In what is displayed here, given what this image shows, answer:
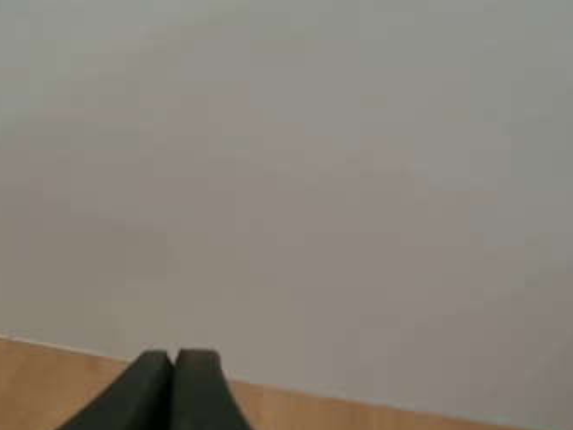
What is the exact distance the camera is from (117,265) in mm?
492

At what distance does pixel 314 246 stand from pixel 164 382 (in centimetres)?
38.2

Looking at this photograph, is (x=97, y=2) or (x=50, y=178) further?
(x=50, y=178)

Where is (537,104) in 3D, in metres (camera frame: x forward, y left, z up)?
(0.446, -0.166, 0.074)

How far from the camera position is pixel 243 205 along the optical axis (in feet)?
1.56

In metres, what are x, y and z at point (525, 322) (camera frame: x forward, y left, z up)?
(0.502, -0.176, -0.079)

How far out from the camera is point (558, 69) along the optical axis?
43.8 cm

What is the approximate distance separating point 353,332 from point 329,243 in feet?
0.25

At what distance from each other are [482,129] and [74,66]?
0.28m

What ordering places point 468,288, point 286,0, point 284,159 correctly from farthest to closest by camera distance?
point 468,288
point 284,159
point 286,0

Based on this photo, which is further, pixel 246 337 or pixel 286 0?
pixel 246 337

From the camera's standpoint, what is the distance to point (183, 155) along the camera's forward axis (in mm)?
462

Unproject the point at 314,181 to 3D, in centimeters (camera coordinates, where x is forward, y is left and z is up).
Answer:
(46.7, -1.9, 2.4)

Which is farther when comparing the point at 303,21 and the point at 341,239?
the point at 341,239

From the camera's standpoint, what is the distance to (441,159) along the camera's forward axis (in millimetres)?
460

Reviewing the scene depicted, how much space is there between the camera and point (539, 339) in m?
0.51

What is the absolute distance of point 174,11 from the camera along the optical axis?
42.8 centimetres

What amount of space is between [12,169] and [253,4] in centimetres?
20.7

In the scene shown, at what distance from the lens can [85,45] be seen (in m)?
0.44

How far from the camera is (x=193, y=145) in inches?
18.08

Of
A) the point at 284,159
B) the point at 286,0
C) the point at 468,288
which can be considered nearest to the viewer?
the point at 286,0

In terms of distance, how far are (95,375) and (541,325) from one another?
0.33 metres

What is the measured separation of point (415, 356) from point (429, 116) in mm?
185
